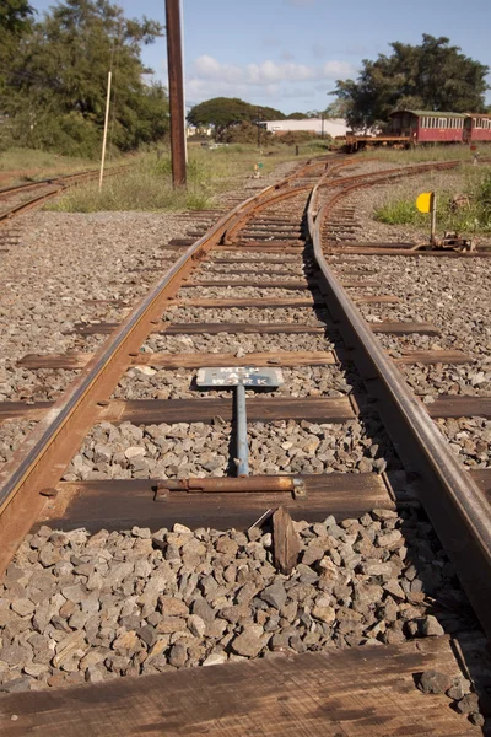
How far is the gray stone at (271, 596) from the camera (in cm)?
190.5
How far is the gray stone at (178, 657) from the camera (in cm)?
168.9
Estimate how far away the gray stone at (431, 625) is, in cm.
173.0
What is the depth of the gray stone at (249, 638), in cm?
173.3
